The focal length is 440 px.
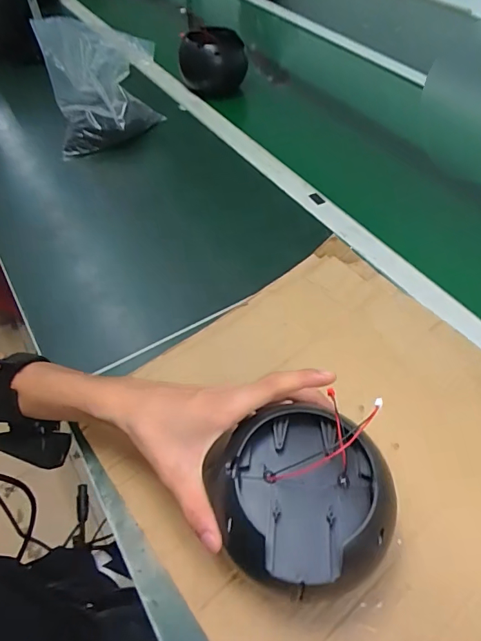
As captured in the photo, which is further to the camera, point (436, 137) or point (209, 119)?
point (436, 137)

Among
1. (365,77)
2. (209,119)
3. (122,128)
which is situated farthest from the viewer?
(365,77)

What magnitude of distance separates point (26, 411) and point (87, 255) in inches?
20.99

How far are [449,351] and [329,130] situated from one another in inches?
30.97

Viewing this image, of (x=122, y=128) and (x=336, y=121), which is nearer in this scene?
(x=122, y=128)

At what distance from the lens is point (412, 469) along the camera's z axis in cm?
38.7

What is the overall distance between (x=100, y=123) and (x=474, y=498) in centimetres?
71.3

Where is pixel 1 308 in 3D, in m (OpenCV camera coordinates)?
(-0.739, -0.037, 1.350)

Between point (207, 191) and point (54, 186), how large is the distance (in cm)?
31.1

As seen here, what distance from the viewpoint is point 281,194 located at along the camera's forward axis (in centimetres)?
65.3

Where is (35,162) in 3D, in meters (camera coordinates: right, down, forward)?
(-0.386, -0.297, 0.824)

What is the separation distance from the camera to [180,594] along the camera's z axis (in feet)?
1.09

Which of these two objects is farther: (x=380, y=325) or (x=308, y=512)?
(x=380, y=325)

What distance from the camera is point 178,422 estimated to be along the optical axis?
0.32m

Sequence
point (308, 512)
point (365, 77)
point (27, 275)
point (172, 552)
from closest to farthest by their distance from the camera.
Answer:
point (308, 512)
point (172, 552)
point (27, 275)
point (365, 77)

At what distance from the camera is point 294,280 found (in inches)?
20.40

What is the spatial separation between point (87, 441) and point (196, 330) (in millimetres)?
165

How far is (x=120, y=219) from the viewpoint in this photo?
769 millimetres

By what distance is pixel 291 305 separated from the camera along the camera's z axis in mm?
489

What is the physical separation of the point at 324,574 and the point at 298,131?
40.38 inches

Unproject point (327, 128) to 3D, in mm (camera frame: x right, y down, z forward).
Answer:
(210, -465, 1058)

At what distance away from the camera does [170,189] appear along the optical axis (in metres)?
0.72

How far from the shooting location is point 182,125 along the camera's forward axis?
2.563 ft
